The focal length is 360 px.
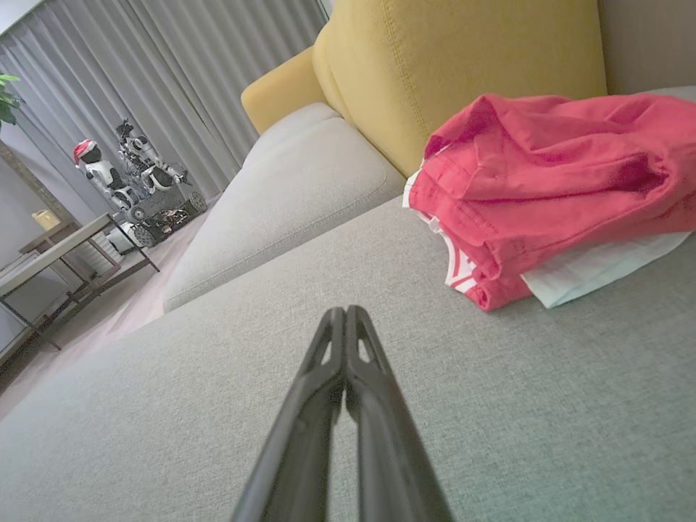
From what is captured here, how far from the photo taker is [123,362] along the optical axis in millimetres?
415

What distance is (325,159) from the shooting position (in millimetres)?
871

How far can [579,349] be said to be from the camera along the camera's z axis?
176mm

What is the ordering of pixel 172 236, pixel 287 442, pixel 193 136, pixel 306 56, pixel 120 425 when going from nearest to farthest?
pixel 287 442
pixel 120 425
pixel 306 56
pixel 172 236
pixel 193 136

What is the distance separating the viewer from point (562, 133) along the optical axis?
0.22m

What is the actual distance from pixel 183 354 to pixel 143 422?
76 mm

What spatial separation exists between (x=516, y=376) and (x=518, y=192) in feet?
0.32

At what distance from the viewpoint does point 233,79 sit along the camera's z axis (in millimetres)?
3429

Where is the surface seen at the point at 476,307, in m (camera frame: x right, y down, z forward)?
(0.082, 0.029, 0.226)

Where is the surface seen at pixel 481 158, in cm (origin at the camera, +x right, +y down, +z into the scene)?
(7.9, -6.1, 21.9)

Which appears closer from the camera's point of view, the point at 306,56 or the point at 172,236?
the point at 306,56

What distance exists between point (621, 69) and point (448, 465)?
633 millimetres

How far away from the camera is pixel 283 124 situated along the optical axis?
225.7cm

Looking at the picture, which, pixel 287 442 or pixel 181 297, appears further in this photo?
pixel 181 297

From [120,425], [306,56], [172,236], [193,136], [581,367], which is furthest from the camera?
[193,136]

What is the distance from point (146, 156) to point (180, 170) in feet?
0.97

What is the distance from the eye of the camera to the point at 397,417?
0.213 ft

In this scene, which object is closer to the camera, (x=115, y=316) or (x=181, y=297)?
(x=181, y=297)

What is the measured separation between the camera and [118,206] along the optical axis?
3.39 metres

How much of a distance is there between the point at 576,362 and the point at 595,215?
7.3 centimetres

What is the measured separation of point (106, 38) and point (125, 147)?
95.1cm

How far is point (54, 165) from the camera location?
3509 millimetres

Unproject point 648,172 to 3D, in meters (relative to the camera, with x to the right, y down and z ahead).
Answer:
(0.147, -0.044, 0.177)
